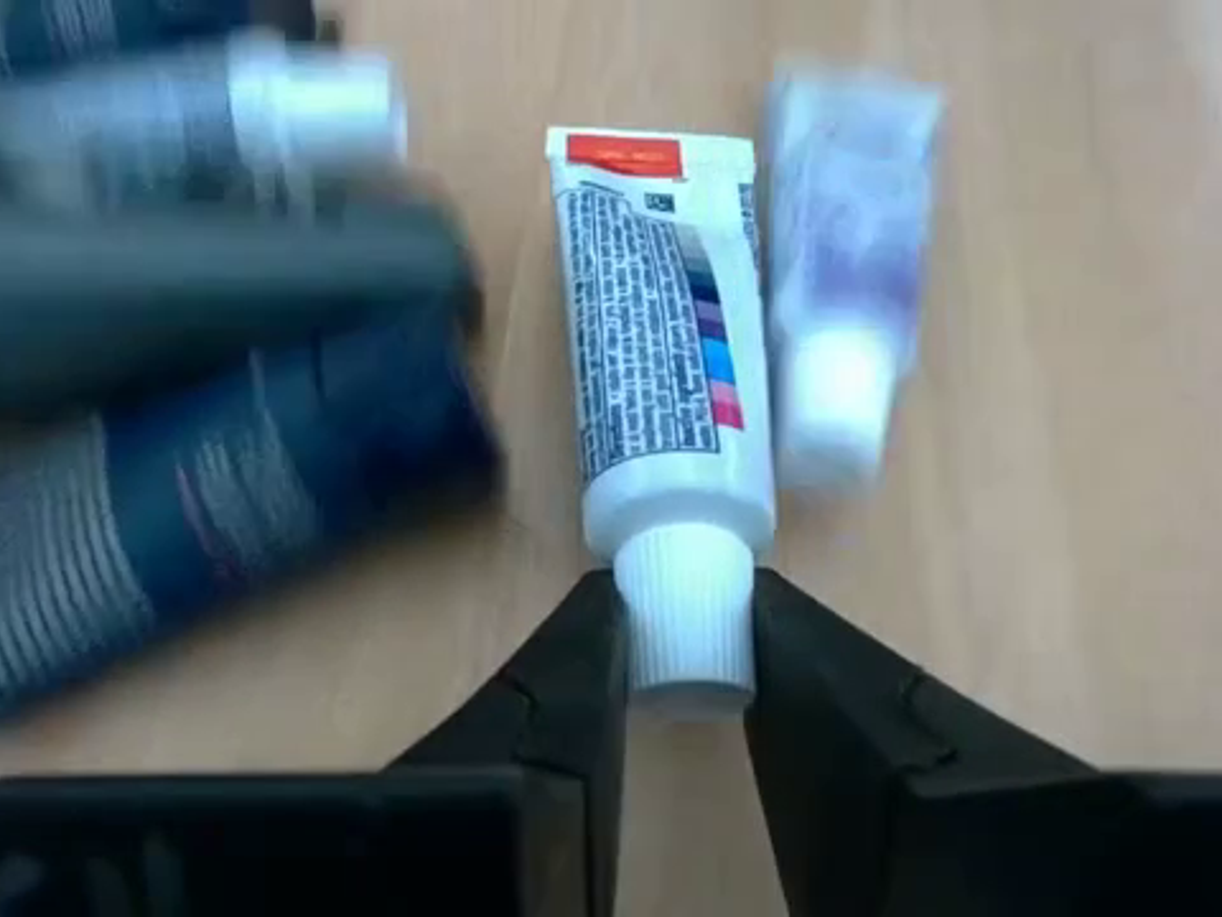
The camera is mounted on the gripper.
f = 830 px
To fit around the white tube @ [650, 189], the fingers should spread 0.9 inches.
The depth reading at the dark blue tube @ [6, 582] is 4.2 inches.
